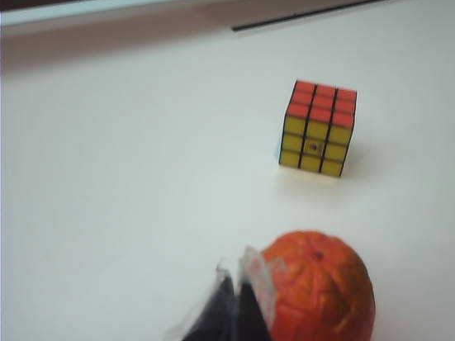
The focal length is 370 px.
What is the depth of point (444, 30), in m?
0.597
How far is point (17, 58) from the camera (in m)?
0.436
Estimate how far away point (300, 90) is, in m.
0.331
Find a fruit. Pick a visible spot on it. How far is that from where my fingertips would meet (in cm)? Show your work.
Where the fingertips would meet: at (234, 294), depth ≈ 9.5 cm
Fruit: at (324, 287), depth ≈ 18.2 cm
Ahead = object depth − fingertip depth = 18.2 − 9.5 = 8.7 cm
Right of the fingertips ≈ 3.5 cm
Down from the fingertips ≈ 3.2 cm
Total distance = √(ahead² + right² + down²) = √(8.7² + 3.5² + 3.2²) = 9.9 cm
